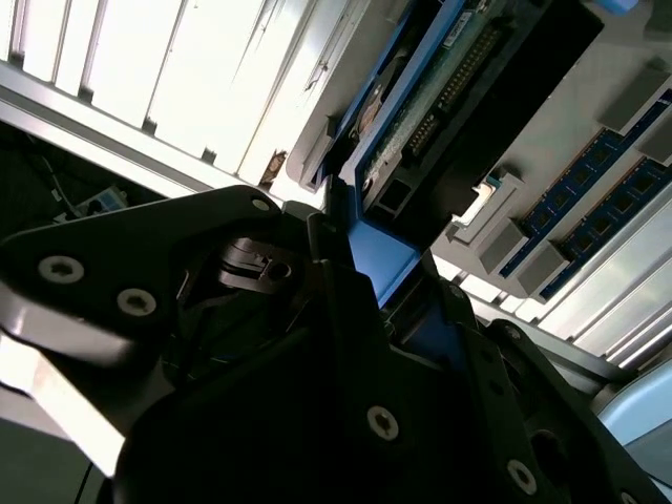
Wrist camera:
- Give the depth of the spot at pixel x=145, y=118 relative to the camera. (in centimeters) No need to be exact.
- 25 cm
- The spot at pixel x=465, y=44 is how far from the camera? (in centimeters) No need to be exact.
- 11 cm
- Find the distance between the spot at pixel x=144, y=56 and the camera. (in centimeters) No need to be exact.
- 24 cm
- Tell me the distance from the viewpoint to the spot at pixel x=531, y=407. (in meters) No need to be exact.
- 0.10 m
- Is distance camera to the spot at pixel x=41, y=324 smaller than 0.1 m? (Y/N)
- Y
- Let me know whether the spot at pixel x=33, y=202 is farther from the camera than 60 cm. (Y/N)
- Y
